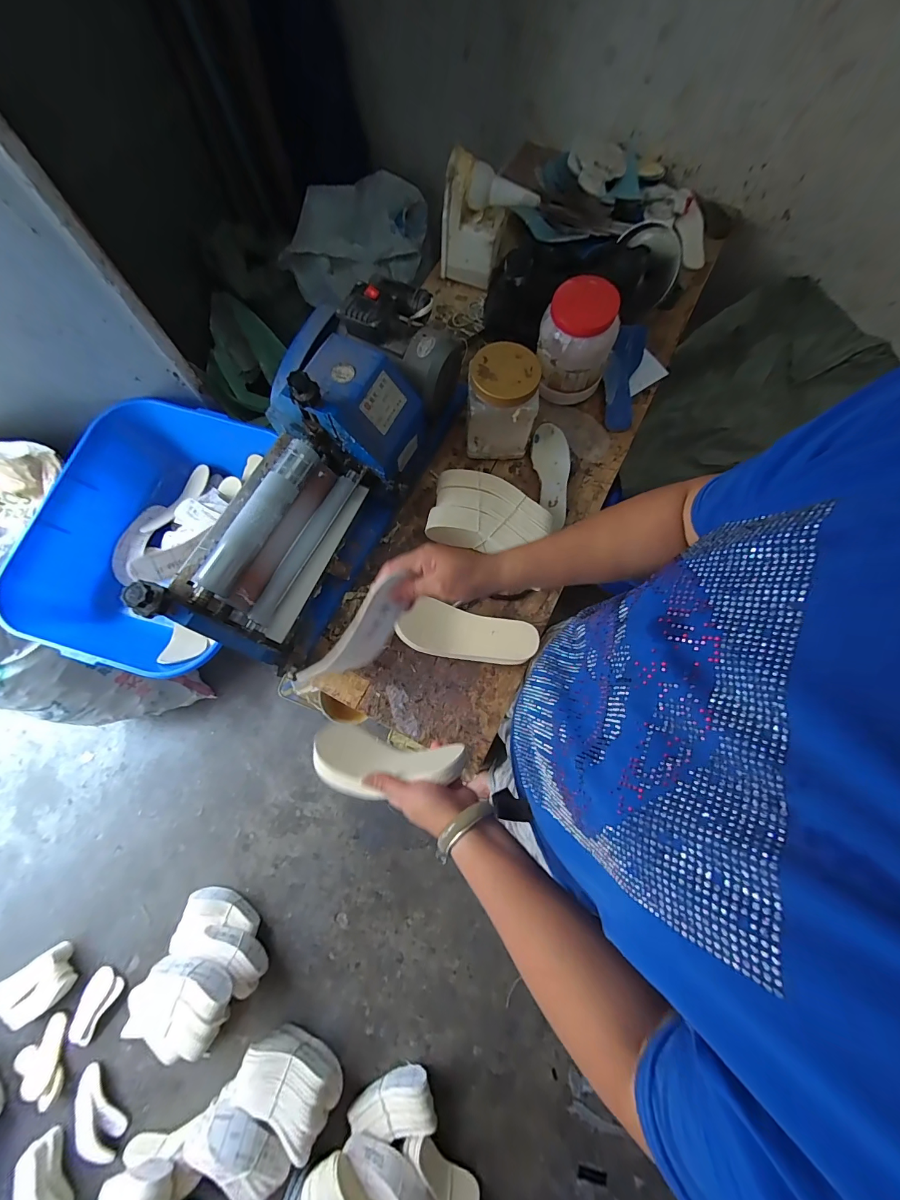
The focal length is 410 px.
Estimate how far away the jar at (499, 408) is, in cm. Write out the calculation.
Edge pixels: (505, 342), (502, 460)
Physical size ≈ 21.8 cm
Size in pixels = √((505 − 502)² + (460 − 342)²) = 118 px
Depth = focal length × physical size / size in pixels = 410 × 21.8 / 118 = 75.7 cm
